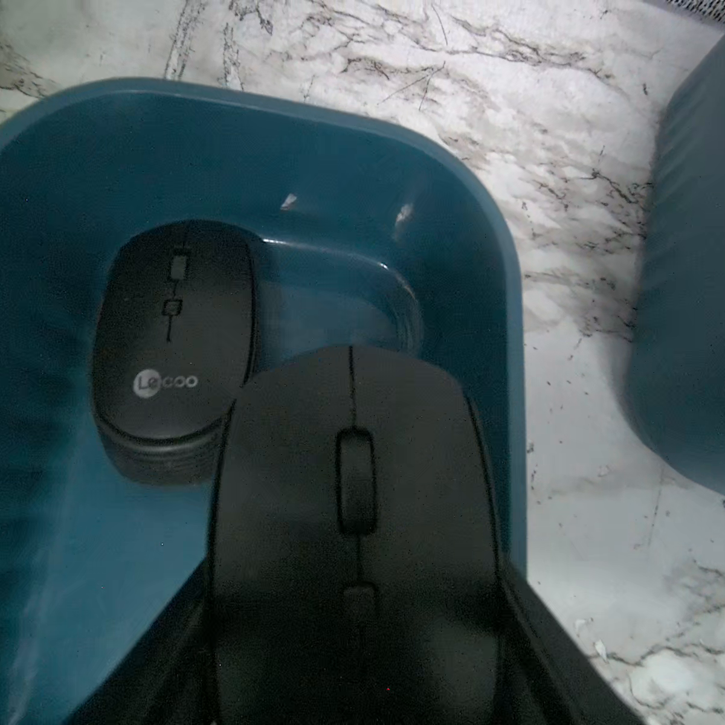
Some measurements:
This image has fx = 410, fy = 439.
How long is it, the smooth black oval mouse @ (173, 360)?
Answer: 84 millimeters
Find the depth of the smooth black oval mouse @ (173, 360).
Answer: 133 millimeters
